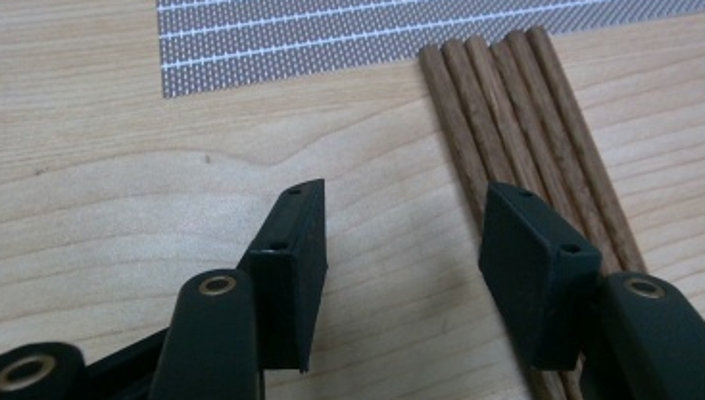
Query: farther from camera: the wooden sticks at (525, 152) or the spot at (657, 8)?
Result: Probably the spot at (657, 8).
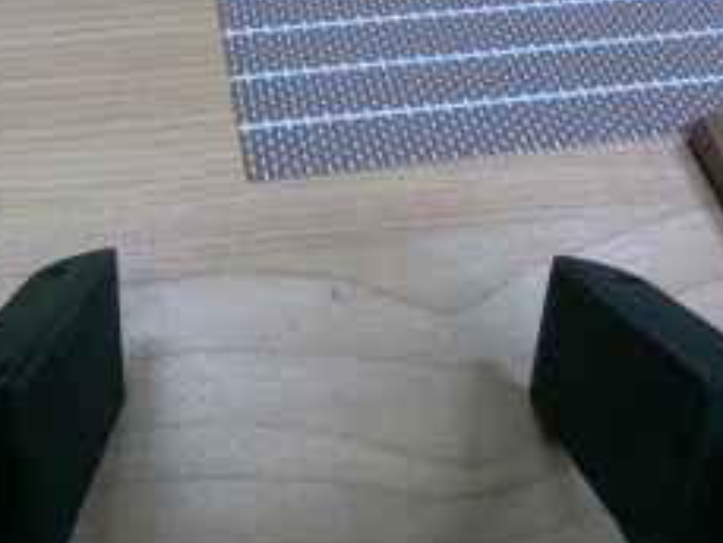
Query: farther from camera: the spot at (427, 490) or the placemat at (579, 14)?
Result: Probably the placemat at (579, 14).
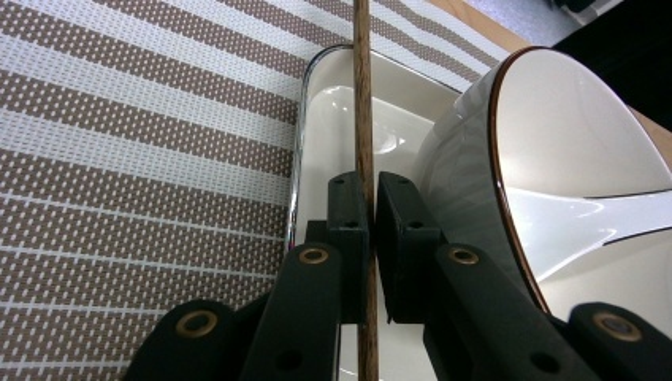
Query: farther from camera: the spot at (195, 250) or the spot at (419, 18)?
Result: Probably the spot at (419, 18).
